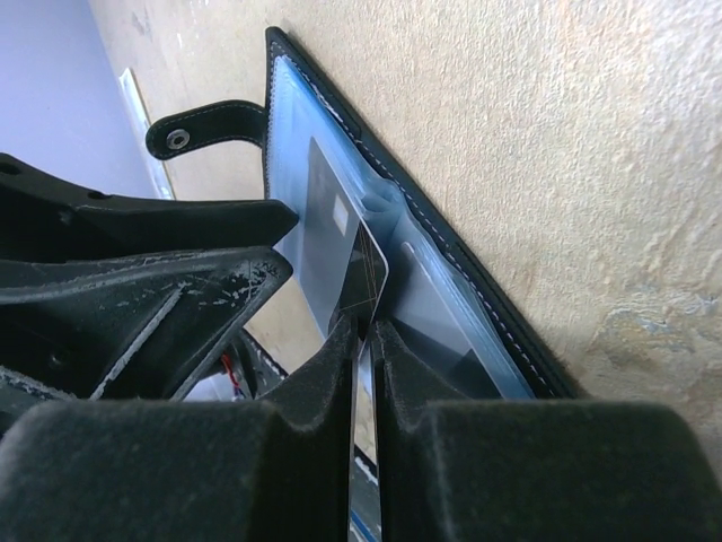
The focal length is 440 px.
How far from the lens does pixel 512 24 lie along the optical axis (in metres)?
0.08

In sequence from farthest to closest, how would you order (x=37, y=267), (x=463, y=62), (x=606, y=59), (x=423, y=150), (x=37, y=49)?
(x=37, y=49)
(x=37, y=267)
(x=423, y=150)
(x=463, y=62)
(x=606, y=59)

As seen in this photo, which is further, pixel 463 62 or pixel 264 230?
pixel 264 230

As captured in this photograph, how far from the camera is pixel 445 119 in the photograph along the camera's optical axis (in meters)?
0.10

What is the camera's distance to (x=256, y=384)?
415 millimetres

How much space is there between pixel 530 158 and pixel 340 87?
7.2 centimetres

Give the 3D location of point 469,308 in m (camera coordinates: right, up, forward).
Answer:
(0.024, -0.008, 0.107)

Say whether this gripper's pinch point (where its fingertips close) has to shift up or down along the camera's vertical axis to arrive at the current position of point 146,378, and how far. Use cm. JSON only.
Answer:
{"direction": "down", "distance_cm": 1.9}

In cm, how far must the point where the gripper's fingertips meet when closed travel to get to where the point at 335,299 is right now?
2.3

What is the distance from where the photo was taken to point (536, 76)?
0.08 metres

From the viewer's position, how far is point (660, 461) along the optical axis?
3.1 cm

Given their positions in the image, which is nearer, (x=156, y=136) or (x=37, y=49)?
(x=156, y=136)

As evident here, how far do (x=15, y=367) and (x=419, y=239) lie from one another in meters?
0.13

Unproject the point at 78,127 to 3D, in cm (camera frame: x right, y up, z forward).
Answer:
(-40.0, 20.7, 60.3)

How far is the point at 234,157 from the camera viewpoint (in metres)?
0.25

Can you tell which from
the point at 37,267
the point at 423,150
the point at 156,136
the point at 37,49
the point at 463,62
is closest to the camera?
the point at 463,62

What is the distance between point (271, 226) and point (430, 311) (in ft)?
0.28

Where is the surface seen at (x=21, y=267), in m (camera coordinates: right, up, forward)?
(-0.104, 0.003, 0.132)

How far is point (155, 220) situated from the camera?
6.76 inches

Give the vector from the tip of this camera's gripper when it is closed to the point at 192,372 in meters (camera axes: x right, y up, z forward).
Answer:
(-0.060, -0.017, 0.005)

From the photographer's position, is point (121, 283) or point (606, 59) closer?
point (606, 59)

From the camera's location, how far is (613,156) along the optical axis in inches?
2.86

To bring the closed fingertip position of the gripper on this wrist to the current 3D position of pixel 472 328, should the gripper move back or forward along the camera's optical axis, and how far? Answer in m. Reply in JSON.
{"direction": "back", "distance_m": 0.042}

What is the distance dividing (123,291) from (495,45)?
0.399 ft

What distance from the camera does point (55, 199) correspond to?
0.17 metres

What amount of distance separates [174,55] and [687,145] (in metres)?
0.31

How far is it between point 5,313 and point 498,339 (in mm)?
139
